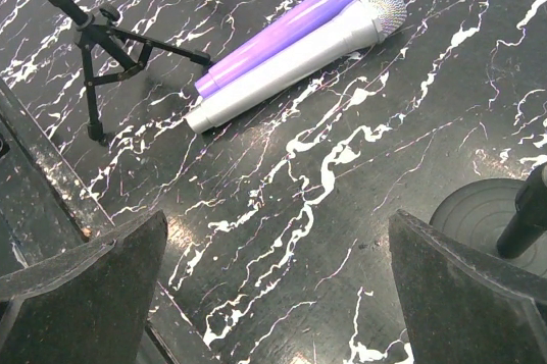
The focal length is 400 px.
round-based stand position in the image: x=483, y=219
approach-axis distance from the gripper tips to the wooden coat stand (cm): no wooden coat stand visible
